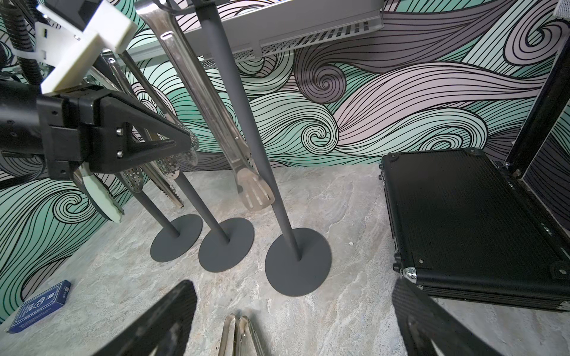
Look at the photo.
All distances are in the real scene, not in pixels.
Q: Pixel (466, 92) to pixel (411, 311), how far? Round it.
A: ~0.55m
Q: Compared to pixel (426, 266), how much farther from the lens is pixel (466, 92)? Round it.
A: ~0.14m
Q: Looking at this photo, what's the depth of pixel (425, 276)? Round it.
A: ~0.30m
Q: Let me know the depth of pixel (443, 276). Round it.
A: ~0.30m
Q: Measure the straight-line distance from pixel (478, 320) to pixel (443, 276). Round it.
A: ~0.08m
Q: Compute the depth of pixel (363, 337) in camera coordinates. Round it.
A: ~0.31m
